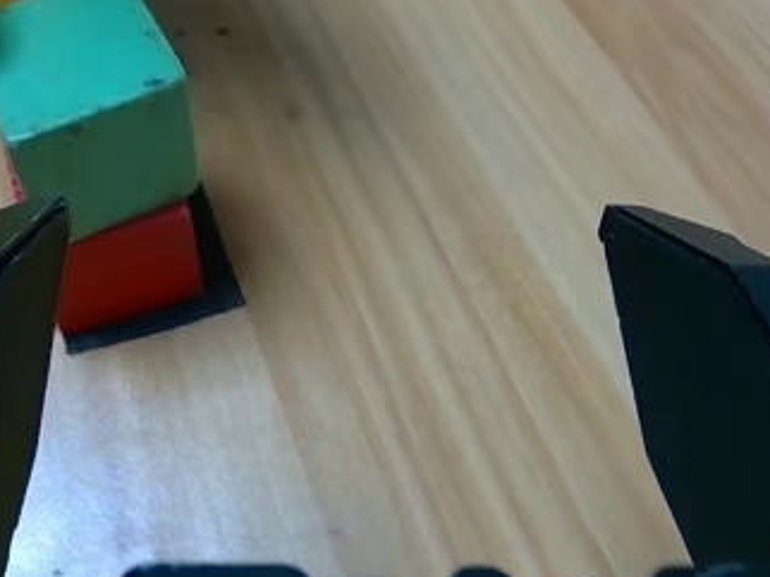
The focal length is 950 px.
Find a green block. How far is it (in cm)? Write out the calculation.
Position in the image: (82, 75)
Endpoints: (3, 138), (183, 67)
Span in the image = √((183 - 3)² + (138 - 67)²) = 193 px
Real span ≈ 4.1 cm
Depth = focal length × real span / span in the image = 950 × 4.1 / 193 = 20.2 cm
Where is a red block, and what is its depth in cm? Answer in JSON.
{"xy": [139, 266], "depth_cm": 23.9}
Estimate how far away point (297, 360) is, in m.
0.24
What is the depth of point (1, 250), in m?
0.10
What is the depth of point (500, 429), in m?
0.23
